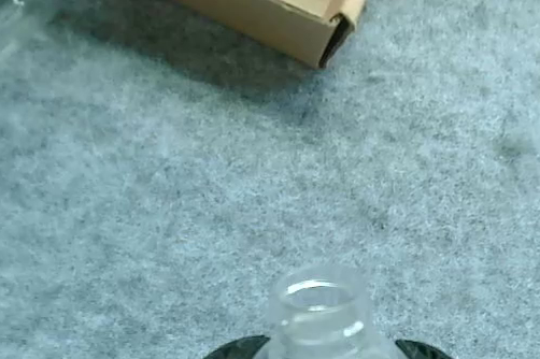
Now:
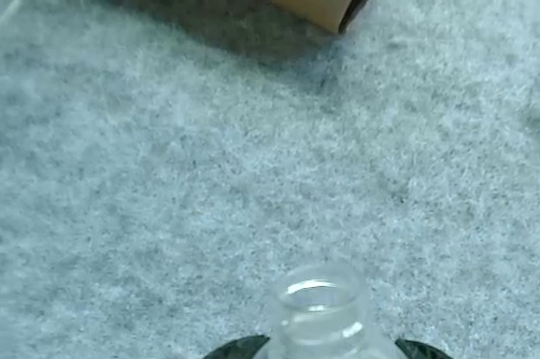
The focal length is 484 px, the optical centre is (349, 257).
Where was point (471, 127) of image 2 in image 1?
[448, 156]
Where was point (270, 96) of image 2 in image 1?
[253, 127]
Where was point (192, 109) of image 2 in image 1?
[176, 140]
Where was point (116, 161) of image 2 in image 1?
[101, 191]
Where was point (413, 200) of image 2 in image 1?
[393, 227]
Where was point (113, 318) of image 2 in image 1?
[96, 347]
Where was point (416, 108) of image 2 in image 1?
[395, 138]
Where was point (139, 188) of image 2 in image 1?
[123, 218]
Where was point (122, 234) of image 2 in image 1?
[105, 263]
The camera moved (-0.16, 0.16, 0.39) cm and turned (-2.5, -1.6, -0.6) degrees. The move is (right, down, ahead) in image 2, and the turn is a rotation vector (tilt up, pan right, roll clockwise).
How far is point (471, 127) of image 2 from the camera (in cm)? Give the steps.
In image 1: (448, 156)
Lens distortion: small
Corrected for the turn = (448, 156) rotated by (2.5, 1.6, 0.6) degrees = (464, 134)
Shift in x = 464 − 471 = -7 px, too small to triangulate
Depth by eye ≈ 18.9 cm
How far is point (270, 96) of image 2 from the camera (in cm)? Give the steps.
In image 1: (253, 127)
Lens distortion: small
Corrected for the turn = (253, 127) rotated by (2.5, 1.6, 0.6) degrees = (267, 104)
Shift in y = 104 − 96 = 8 px, too small to triangulate
Depth by eye ≈ 17.3 cm
